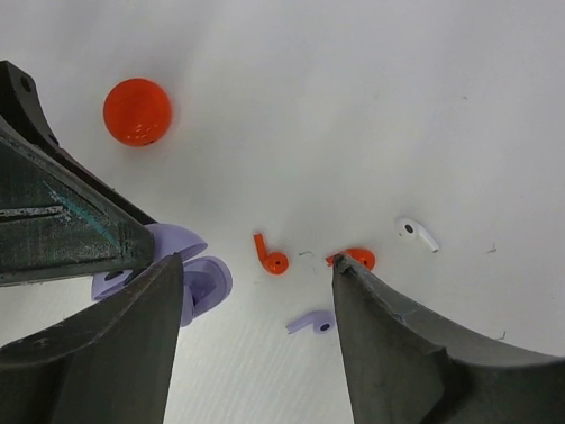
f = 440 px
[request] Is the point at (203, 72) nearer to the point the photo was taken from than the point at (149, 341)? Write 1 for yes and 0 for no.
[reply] 0
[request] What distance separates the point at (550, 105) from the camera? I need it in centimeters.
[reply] about 30.9 cm
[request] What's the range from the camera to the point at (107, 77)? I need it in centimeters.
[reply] about 32.7 cm
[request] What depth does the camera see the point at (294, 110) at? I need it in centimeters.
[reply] about 31.7 cm
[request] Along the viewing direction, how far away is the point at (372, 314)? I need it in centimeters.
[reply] about 9.9 cm
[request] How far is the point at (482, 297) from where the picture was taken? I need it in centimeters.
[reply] about 29.3 cm
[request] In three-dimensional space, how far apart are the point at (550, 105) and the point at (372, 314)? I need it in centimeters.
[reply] about 28.4 cm
